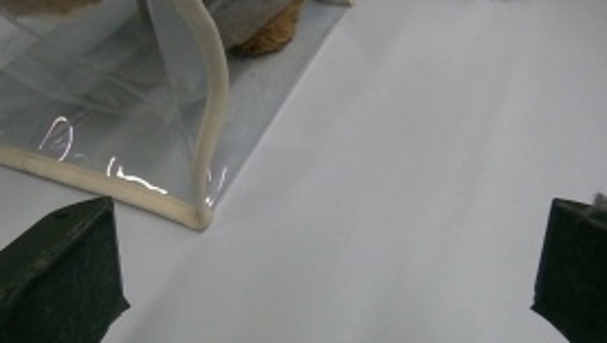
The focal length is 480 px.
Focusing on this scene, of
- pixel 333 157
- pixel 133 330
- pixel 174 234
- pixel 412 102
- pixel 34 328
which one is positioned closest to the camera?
pixel 34 328

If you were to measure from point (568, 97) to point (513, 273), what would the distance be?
151 millimetres

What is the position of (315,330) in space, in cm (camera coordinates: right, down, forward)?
(0.5, 6.8, 20.1)

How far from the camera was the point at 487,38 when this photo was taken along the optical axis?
36.2cm

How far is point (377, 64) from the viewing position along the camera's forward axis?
13.18 inches

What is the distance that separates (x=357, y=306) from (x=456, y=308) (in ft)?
0.143

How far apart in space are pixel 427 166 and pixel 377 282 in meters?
0.082

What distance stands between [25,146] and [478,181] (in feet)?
0.847

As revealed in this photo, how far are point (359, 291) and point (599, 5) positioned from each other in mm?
340

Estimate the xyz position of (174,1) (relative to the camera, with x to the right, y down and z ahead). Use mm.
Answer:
(-49, -65, 182)

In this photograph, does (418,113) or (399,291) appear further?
(418,113)

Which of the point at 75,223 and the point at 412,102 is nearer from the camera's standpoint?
the point at 75,223

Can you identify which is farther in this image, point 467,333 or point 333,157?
point 333,157

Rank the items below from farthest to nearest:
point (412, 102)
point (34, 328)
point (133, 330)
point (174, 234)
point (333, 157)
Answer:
point (412, 102), point (333, 157), point (174, 234), point (133, 330), point (34, 328)

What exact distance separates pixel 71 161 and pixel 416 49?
0.797ft

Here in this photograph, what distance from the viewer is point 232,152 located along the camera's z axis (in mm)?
272

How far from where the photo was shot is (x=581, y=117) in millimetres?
302

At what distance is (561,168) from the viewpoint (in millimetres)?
272

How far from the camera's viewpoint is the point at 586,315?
3.21 inches

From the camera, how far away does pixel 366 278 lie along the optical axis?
0.220 metres

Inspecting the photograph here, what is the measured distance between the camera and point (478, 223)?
24.3 cm

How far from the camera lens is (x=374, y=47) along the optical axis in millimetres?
349

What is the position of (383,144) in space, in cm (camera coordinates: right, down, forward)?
(4.6, -1.6, 28.0)
